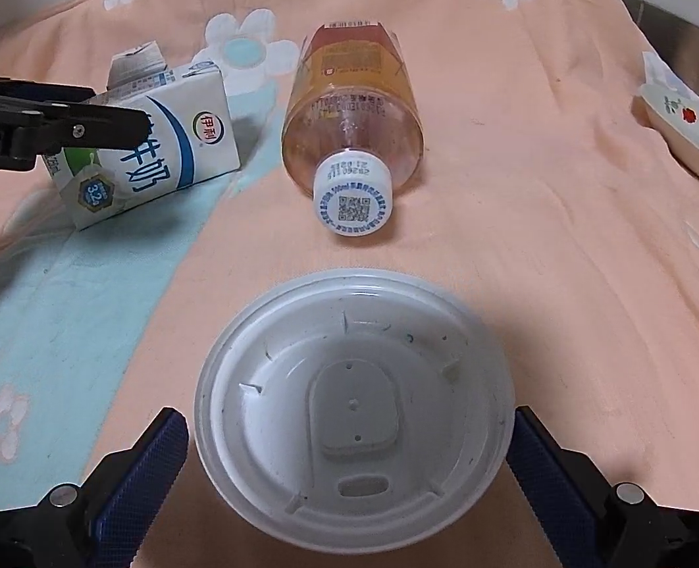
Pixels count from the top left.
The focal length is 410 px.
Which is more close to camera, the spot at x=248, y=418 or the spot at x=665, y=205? the spot at x=248, y=418
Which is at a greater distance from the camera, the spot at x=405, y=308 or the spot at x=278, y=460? the spot at x=405, y=308
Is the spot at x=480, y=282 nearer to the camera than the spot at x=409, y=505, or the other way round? the spot at x=409, y=505
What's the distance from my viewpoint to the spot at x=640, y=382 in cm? 12.4 cm
